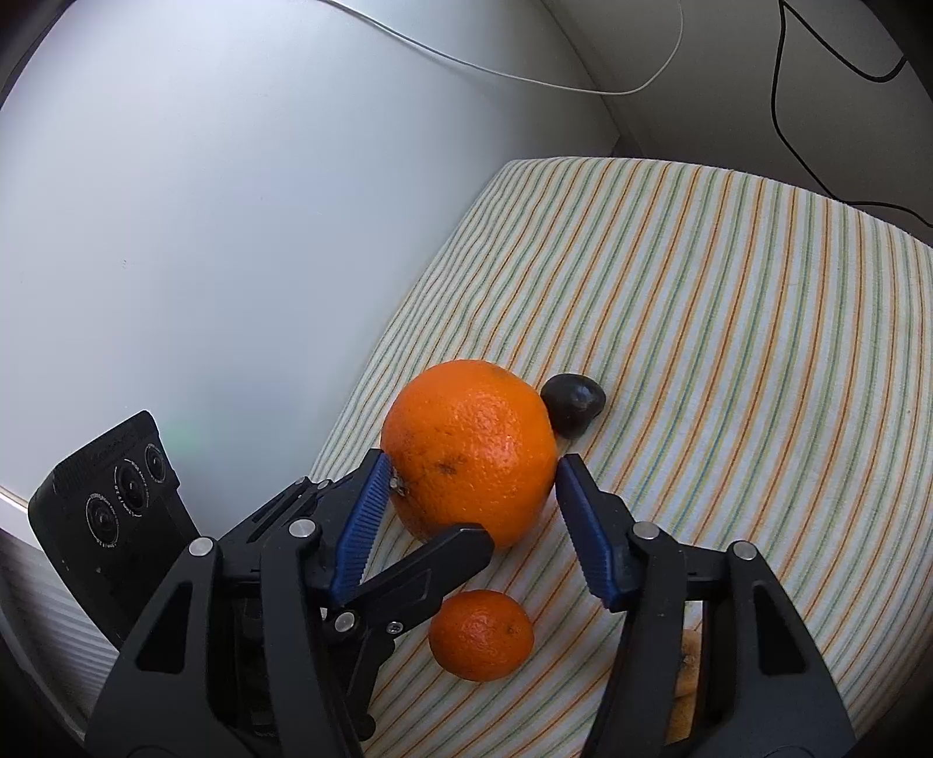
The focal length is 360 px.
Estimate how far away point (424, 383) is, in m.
0.12
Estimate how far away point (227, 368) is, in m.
0.17
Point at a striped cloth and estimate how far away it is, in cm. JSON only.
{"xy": [729, 321], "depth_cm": 10.1}
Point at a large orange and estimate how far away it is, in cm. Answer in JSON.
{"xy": [473, 449], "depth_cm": 10.1}
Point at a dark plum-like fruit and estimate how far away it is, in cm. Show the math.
Pixel: (573, 404)
Edge pixels: (545, 383), (592, 422)
Span in the image = √((592 - 545)² + (422 - 383)²) = 61 px
Real span ≈ 2.2 cm
Depth = focal length · real span / span in the image = 360 · 2.2 / 61 = 13.0 cm
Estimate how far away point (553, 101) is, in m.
0.24
